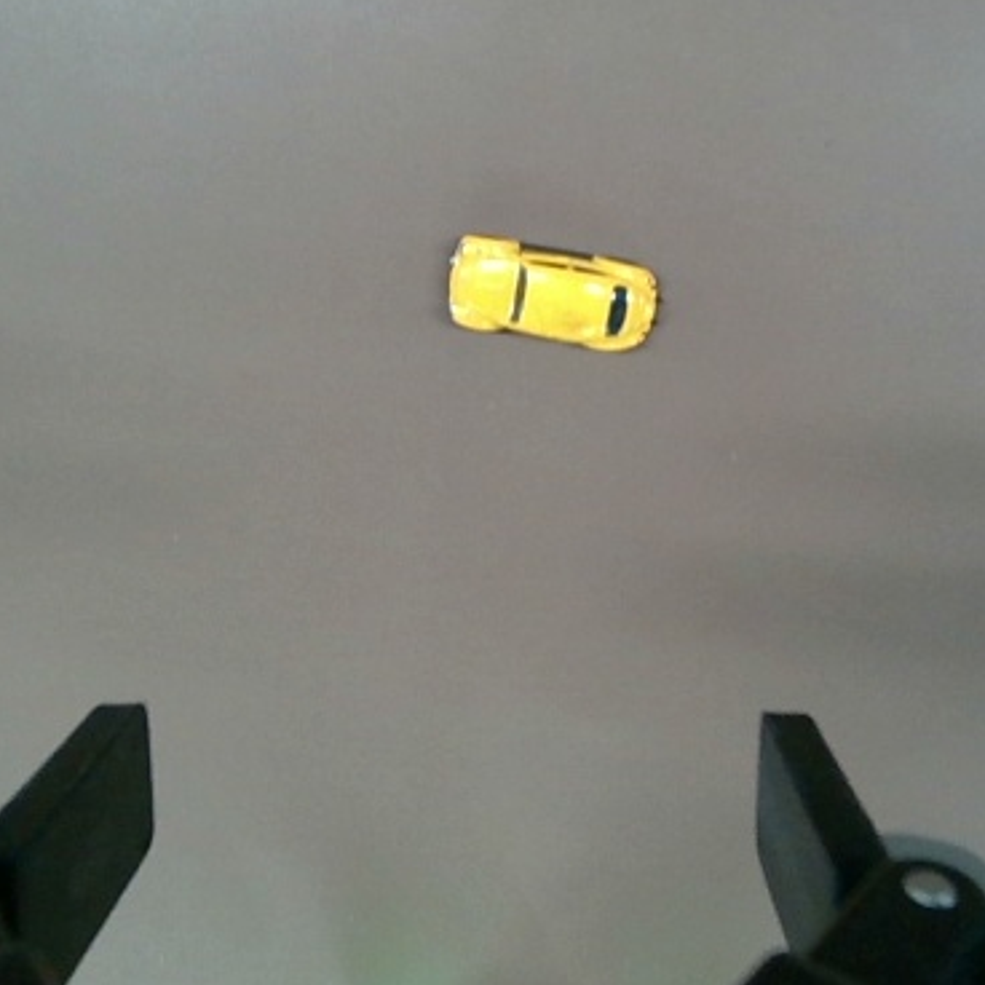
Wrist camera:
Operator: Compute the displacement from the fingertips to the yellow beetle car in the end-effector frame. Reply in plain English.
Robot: Travel 1.3 inches to the right, 1.9 inches up and 14.1 inches forward.
